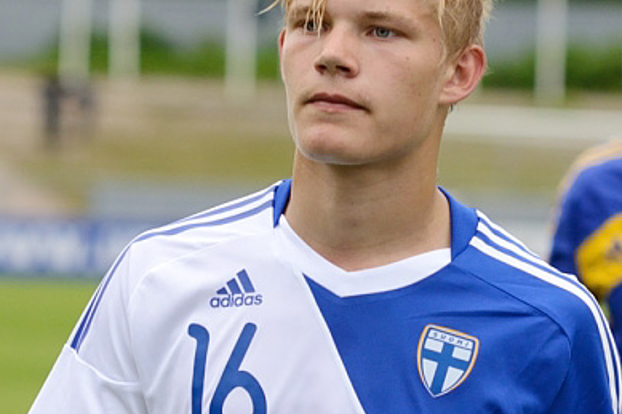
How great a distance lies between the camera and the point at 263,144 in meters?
39.7

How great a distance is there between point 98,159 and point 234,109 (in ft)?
13.7

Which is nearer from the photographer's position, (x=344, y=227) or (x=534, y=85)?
(x=344, y=227)

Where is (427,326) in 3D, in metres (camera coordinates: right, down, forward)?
(0.17, 0.17, 2.80)

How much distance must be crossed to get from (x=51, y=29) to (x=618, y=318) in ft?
150

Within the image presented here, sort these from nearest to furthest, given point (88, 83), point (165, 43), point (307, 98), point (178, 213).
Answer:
1. point (307, 98)
2. point (178, 213)
3. point (88, 83)
4. point (165, 43)

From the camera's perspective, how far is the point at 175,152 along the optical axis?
39195mm

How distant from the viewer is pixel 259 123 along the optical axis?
1600 inches

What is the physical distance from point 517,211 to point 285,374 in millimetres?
25935

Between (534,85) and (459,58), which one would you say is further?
(534,85)

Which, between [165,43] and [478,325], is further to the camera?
[165,43]

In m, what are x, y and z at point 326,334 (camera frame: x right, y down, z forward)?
(0.02, 0.18, 2.79)

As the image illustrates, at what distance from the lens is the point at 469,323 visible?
110 inches

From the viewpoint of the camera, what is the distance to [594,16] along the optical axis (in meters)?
49.1

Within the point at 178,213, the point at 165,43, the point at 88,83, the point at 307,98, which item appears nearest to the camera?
the point at 307,98

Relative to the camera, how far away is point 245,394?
9.03 feet

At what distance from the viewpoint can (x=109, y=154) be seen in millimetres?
38585

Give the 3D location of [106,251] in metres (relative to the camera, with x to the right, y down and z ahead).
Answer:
(-2.74, 0.60, 26.33)

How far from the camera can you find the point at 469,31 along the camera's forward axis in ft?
9.42

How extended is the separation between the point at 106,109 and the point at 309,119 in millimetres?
38141

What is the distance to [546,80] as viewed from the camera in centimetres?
4498

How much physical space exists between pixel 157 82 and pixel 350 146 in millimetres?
42004

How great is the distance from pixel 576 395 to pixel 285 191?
540 mm
